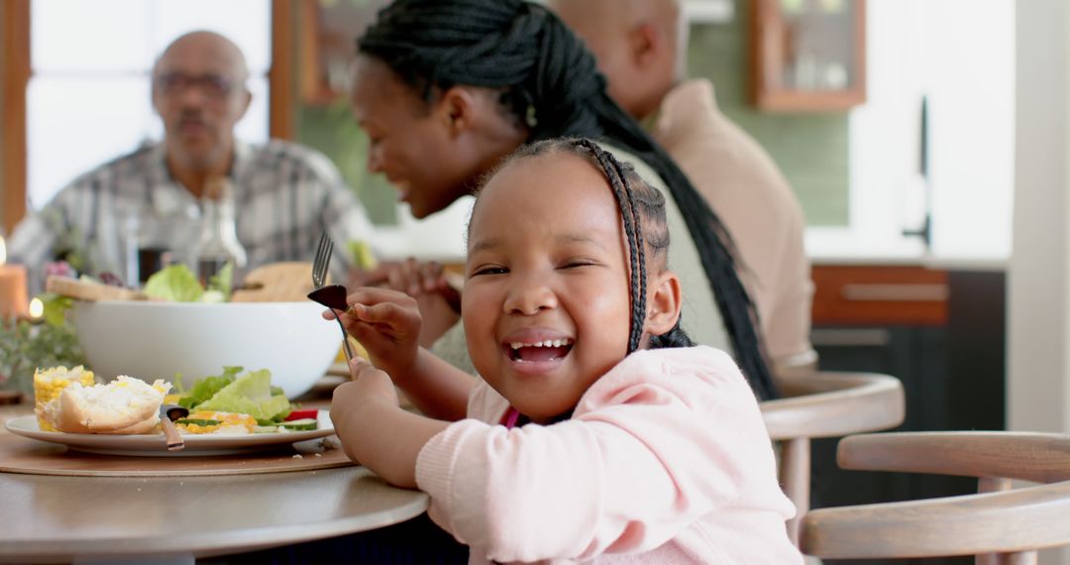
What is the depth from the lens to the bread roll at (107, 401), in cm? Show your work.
Edge pixels: (46, 405), (163, 404)
Actual size across the view ≈ 7.7 cm
Apparent size = √((163 − 46)² + (405 − 404)²) = 117 px
Focal length ≈ 2330 px
Depth = focal length × actual size / apparent size = 2330 × 7.7 / 117 = 153.3 cm
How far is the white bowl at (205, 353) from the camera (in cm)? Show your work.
Edge pixels: (81, 346), (341, 346)
Actual size across the view ≈ 19.9 cm
Apparent size = 341 − 81 = 260 px
Depth = focal length × actual size / apparent size = 2330 × 19.9 / 260 = 178.3 cm
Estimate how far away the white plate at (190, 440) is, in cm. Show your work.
Edge pixels: (6, 430), (331, 426)
Actual size across the view ≈ 21.7 cm
Apparent size = √((331 − 6)² + (430 − 426)²) = 325 px
Depth = focal length × actual size / apparent size = 2330 × 21.7 / 325 = 155.6 cm
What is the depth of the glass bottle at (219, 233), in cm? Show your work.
Edge pixels: (226, 177), (207, 286)
Actual size across the view ≈ 12.1 cm
Apparent size = √((226 − 207)² + (286 − 177)²) = 111 px
Depth = focal length × actual size / apparent size = 2330 × 12.1 / 111 = 254.0 cm
